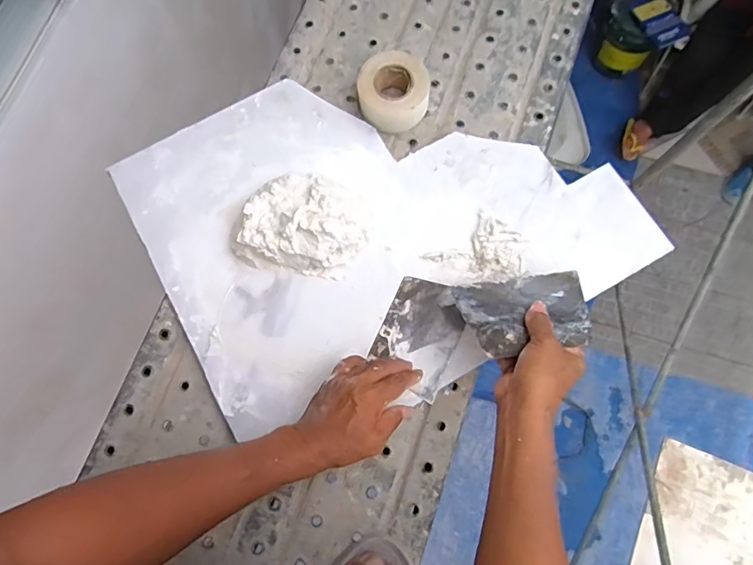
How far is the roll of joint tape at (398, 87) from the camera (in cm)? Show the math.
Edges: (393, 50), (393, 134)
Actual size ~ 12.0 cm
Size in the image = 134 - 50 = 84 px
Focal length ~ 490 px
Depth = focal length * actual size / size in the image = 490 * 12.0 / 84 = 70.0 cm
